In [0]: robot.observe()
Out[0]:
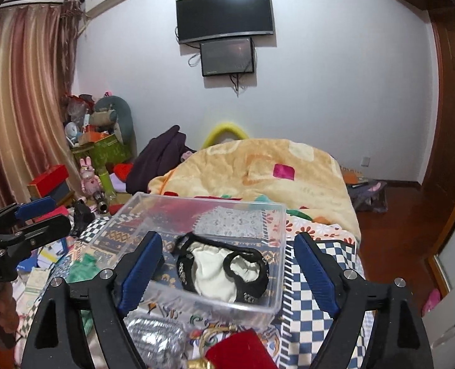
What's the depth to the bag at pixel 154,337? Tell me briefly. Close to 13.8 centimeters.
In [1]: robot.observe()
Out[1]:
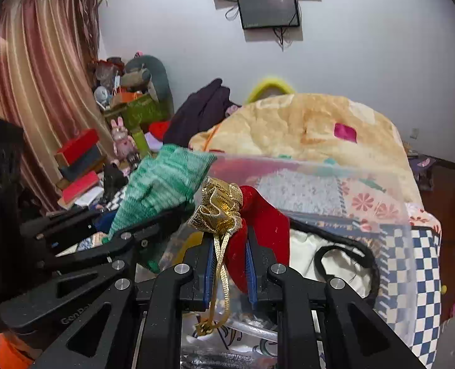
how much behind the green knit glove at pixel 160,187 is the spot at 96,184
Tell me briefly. 60.9 centimeters, approximately.
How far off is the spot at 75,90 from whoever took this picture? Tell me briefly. 113.2 centimeters.
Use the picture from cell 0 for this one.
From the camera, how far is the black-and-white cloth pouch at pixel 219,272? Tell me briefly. 24.3 centimeters or so.
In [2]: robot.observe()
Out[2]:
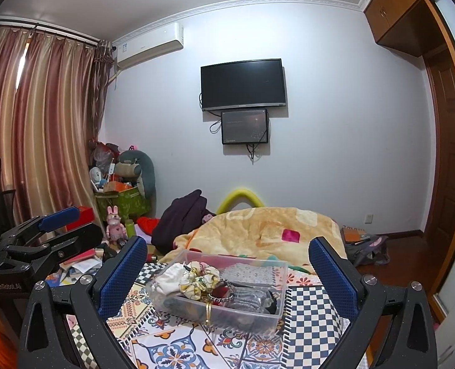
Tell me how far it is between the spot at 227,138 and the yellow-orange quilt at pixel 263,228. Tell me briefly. 94.2 centimeters
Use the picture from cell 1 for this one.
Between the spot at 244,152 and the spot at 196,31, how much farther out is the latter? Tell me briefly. 54.5 centimeters more distance.
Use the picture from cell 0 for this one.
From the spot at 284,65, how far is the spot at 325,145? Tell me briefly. Looks like 73.0 centimeters.
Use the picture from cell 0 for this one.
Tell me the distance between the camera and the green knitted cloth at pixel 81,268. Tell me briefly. 16.8 centimeters, roughly.
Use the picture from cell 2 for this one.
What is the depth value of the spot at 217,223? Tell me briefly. Roughly 100.5 centimeters.
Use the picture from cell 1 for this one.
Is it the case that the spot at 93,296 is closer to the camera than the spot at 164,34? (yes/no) Yes.
